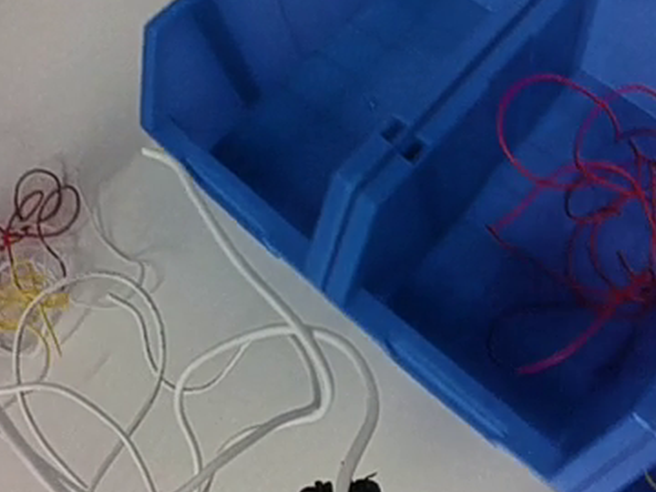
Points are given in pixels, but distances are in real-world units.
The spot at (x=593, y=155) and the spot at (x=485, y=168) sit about 7.6 cm from each other.
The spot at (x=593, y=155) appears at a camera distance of 35.7 cm.
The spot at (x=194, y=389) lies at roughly 35.5 cm from the camera.
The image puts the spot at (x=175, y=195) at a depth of 39.7 cm.
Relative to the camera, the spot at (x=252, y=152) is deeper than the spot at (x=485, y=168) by 5.4 cm.
